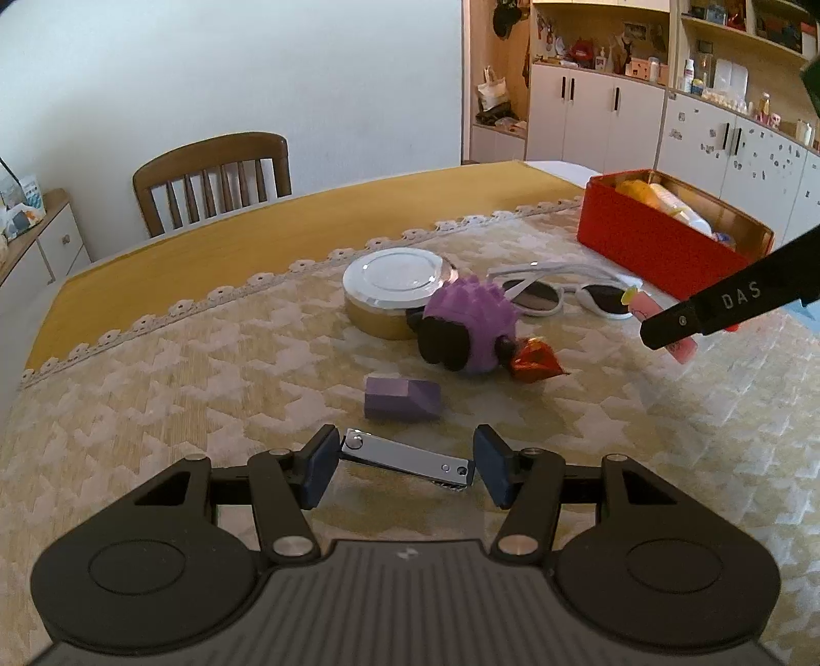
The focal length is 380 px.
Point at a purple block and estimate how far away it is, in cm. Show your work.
Pixel: (400, 398)
Endpoints: (365, 396), (441, 402)
Apparent size = √((441 - 365)² + (402 - 396)²) = 76 px
Physical size ≈ 3.7 cm
Distance = focal length · physical size / apparent size = 380 · 3.7 / 76 = 18.5 cm
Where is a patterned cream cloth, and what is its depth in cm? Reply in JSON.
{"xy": [240, 375], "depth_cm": 21.1}
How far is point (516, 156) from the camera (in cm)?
248.5
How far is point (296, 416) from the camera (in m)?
0.19
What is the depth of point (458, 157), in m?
1.28
